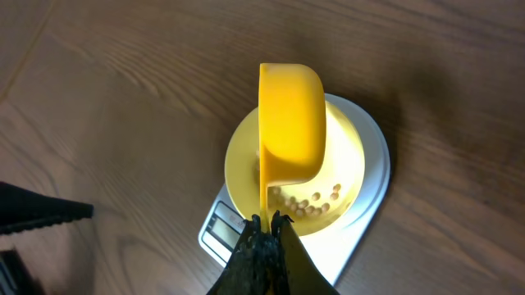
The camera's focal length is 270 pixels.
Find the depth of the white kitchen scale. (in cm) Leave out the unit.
24.4
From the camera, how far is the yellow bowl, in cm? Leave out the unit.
22.5
